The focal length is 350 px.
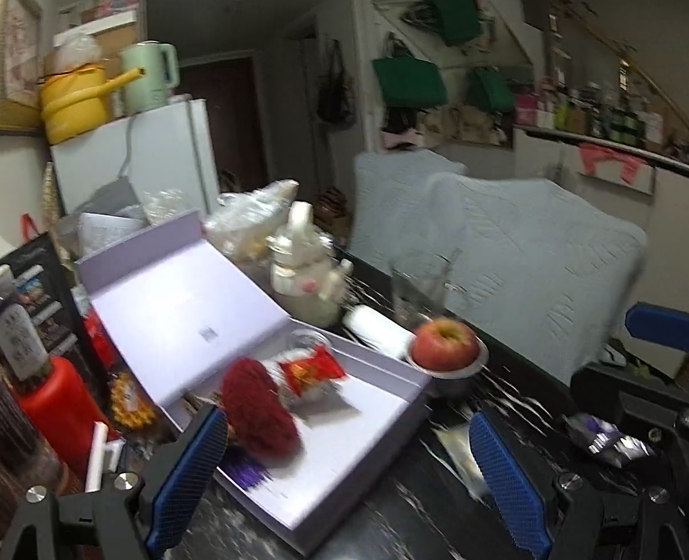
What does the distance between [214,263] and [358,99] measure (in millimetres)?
1868

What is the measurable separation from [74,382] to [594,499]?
406 mm

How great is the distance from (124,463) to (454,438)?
0.334 meters

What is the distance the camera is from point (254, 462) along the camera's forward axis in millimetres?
325

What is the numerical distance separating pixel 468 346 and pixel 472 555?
224 mm

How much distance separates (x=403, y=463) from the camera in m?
0.320

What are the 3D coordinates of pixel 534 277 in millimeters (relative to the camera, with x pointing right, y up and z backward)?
(326, 10, -538)

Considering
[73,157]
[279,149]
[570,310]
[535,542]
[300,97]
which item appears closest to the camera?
[535,542]

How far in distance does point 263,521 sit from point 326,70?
254.2 centimetres

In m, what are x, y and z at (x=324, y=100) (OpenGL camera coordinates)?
(-0.139, 1.242, -2.175)

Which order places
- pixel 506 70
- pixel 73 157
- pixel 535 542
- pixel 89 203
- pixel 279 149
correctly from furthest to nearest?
pixel 279 149
pixel 506 70
pixel 73 157
pixel 89 203
pixel 535 542

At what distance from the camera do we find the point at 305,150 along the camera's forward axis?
325.8cm

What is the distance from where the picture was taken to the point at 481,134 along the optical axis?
2.298 metres

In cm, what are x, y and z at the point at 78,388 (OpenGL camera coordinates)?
(-28.0, -10.5, -27.4)

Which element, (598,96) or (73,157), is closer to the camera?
(73,157)

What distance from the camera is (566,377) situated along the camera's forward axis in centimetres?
47.3

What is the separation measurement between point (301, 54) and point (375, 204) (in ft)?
8.497

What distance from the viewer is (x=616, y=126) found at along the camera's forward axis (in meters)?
1.088

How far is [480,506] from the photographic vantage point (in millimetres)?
260

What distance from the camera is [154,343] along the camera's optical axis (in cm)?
39.5

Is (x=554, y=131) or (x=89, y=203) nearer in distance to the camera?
(x=89, y=203)

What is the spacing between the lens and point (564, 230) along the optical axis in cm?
50.6
